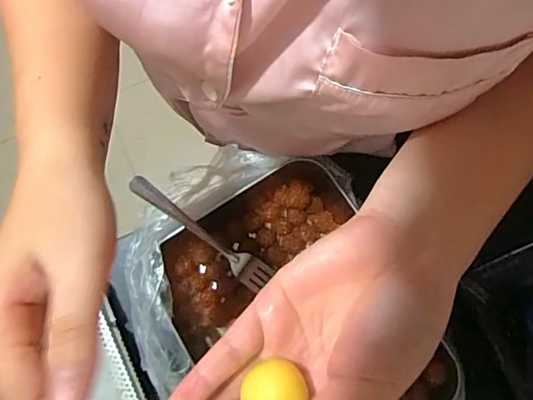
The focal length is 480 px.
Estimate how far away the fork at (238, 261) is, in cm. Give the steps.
Edges: (135, 176), (265, 285)
Actual span ≈ 15.7 cm
Apparent span = √((265 − 135)² + (285 − 176)²) = 170 px
Depth = focal length × actual span ÷ apparent span = 480 × 15.7 ÷ 170 = 44.3 cm
